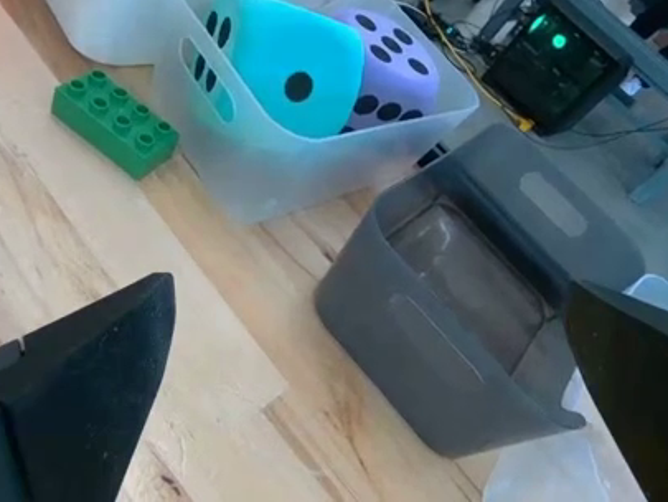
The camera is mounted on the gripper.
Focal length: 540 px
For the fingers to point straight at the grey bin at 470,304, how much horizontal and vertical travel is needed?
right: 9.1 cm / down: 13.7 cm
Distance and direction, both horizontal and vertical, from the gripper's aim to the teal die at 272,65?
left: 3.7 cm / up: 2.6 cm
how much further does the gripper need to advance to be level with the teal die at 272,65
19.7 cm
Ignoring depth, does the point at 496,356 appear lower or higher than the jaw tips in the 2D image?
lower
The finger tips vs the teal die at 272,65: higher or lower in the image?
lower
